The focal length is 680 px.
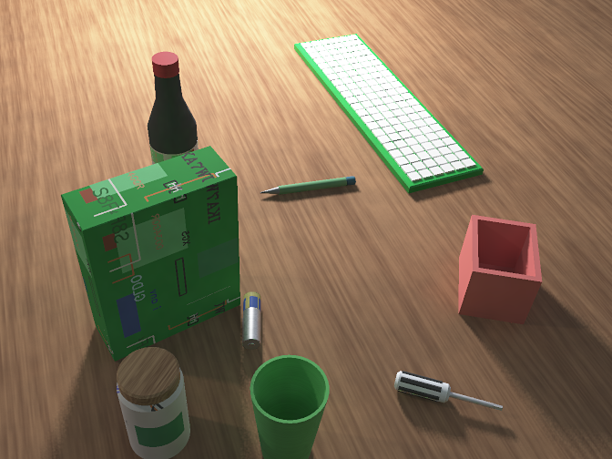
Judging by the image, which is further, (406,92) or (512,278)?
(406,92)

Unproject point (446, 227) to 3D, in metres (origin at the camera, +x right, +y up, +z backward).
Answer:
(0.196, 0.003, -0.946)

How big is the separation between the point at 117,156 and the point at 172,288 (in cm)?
35.7

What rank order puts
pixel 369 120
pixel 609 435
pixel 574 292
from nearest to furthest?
pixel 609 435, pixel 574 292, pixel 369 120

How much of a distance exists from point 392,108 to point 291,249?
0.354 metres

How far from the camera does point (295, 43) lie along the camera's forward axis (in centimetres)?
129.0

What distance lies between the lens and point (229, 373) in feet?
2.485

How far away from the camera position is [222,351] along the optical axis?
77.8 cm

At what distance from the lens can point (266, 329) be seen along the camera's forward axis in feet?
2.638

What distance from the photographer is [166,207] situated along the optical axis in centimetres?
65.9

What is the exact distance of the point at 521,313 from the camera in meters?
0.815

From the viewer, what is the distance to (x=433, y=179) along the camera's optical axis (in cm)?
99.7

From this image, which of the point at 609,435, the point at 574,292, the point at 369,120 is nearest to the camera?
the point at 609,435

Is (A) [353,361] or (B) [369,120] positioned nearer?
(A) [353,361]

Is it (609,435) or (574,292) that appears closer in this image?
(609,435)

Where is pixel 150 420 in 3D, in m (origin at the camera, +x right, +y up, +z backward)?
(-0.141, -0.173, -0.621)

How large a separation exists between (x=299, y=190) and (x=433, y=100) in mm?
347

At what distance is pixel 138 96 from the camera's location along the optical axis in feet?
3.727

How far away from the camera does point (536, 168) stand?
1.053 m

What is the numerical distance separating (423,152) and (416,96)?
181 millimetres

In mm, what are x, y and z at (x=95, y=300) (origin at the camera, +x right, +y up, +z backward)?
(-220, -75, -718)

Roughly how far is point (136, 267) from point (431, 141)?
0.554 metres

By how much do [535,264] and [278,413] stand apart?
34.5 cm
